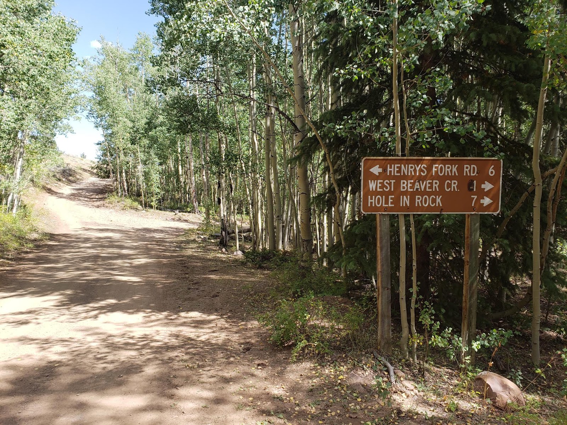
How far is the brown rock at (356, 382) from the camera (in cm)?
403.9
